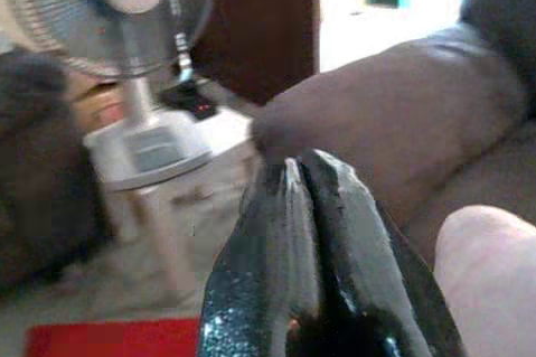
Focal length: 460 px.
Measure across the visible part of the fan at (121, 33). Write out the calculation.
Real span: about 27.6 cm
Endpoints: (27, 33), (200, 33)
Span in the image = 200 - 27 = 173 px
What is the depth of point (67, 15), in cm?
69.7
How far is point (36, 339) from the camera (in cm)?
89.8
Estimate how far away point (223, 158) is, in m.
0.952
